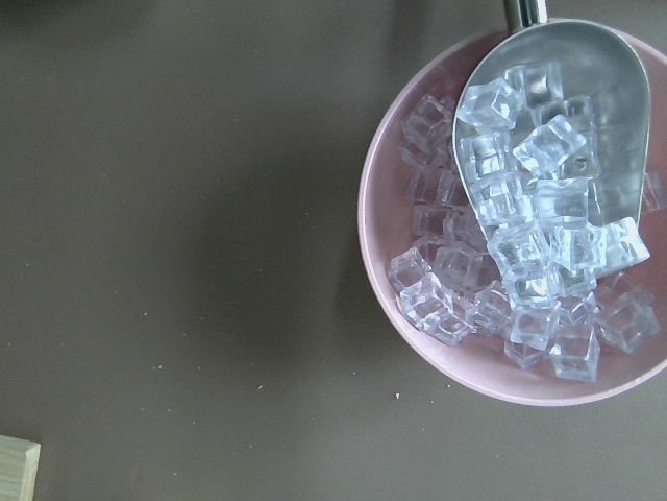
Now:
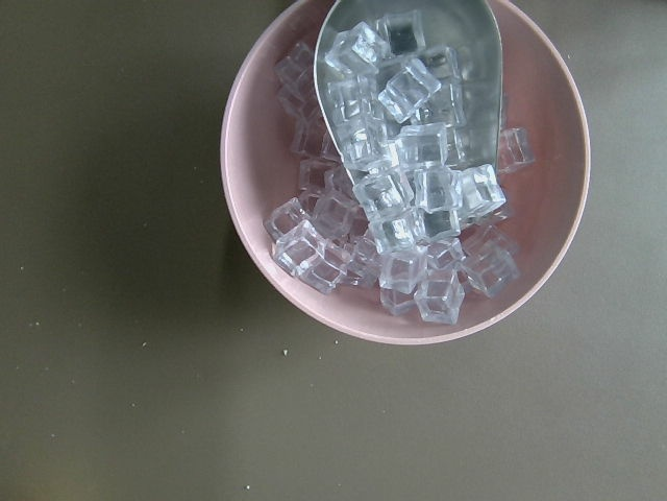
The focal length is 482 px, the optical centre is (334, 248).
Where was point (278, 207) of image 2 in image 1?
[397, 255]
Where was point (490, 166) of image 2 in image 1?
[631, 219]
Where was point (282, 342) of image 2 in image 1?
[394, 385]
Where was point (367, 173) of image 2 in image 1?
[497, 227]
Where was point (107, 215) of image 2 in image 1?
[224, 261]
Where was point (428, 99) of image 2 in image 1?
[570, 154]
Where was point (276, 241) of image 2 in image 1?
[400, 293]
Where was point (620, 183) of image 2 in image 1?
out of view
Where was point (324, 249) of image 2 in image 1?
[452, 302]
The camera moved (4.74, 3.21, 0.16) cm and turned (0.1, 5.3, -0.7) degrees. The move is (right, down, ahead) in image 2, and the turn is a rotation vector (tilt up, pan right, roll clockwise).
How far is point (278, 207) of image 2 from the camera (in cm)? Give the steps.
Same point in image 1: (397, 255)
Lens distortion: small
Corrected for the turn = (397, 255) rotated by (-0.1, -5.3, 0.7) degrees = (352, 256)
Disparity in x = 352 - 278 = 74 px
Pixels from centre = 352 - 334 = 18 px
Depth = (focal length · move right - pixels from centre · move ahead) / disparity = (482 · 4.74 - 18 · 0.16) / 74 = (2284.68 - 2.88) / 74 = 2281.8 / 74 = 30.8 cm
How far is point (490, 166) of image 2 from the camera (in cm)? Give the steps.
Same point in image 1: (631, 219)
Lens distortion: small
Corrected for the turn = (631, 219) rotated by (-0.1, -5.3, 0.7) degrees = (573, 224)
Disparity in x = 573 - 490 = 83 px
Pixels from centre = 573 - 334 = 239 px
Depth = (focal length · move right - pixels from centre · move ahead) / disparity = (482 · 4.74 - 239 · 0.16) / 83 = (2284.68 - 38.24) / 83 = 2246.44 / 83 = 27.1 cm
